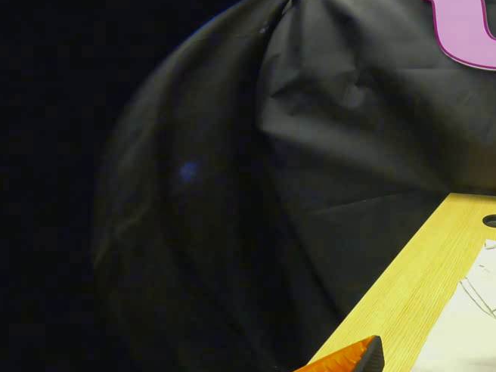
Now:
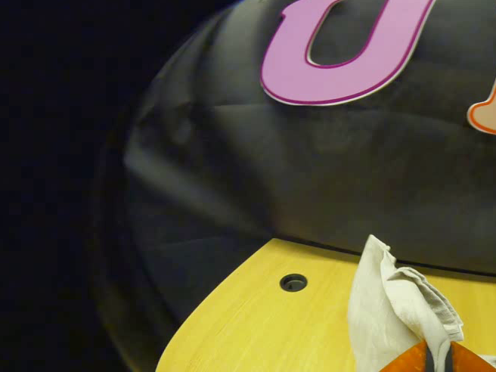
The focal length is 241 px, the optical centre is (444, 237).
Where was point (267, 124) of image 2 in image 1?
[465, 86]
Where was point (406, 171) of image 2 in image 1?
out of view
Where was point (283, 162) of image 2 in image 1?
[485, 115]
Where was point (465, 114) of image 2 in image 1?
out of view
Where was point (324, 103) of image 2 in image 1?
out of view
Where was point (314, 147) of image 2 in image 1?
out of view
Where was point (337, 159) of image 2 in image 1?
out of view
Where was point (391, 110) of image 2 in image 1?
out of view
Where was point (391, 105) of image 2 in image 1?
out of view
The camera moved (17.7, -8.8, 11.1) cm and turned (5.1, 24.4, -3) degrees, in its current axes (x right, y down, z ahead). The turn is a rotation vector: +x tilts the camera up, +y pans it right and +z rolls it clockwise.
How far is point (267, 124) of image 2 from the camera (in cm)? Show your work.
Same point in image 1: (465, 86)
Lens distortion: too large to triangulate
Estimated depth ≈ 27.1 cm
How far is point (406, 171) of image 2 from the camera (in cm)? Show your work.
Same point in image 1: out of view, so can't triangulate
Estimated depth ≈ 35.9 cm
